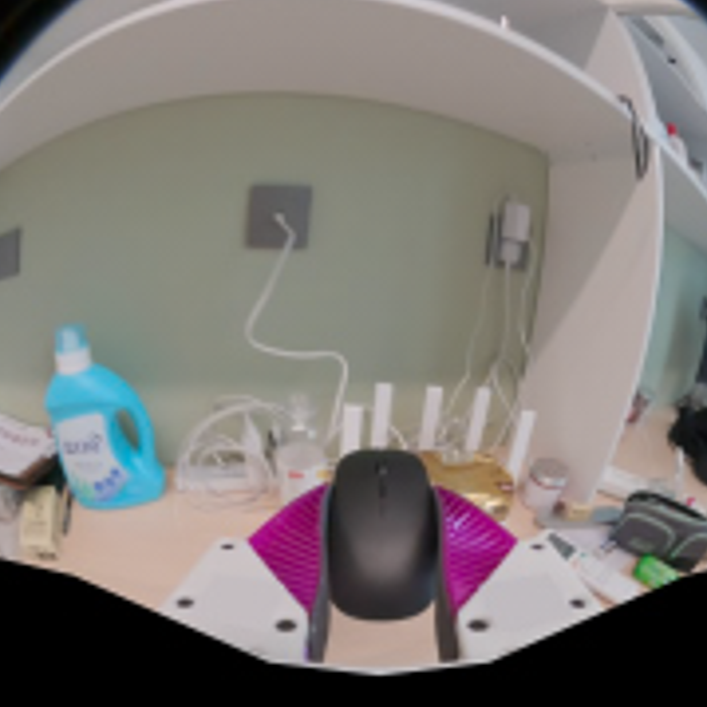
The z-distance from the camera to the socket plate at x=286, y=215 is 45 centimetres.
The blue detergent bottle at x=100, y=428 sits 37 centimetres from the camera.
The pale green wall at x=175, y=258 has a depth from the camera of 44 centimetres.
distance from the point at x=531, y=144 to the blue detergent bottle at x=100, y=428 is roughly 83 centimetres
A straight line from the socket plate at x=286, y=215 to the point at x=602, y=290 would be 48 centimetres long.
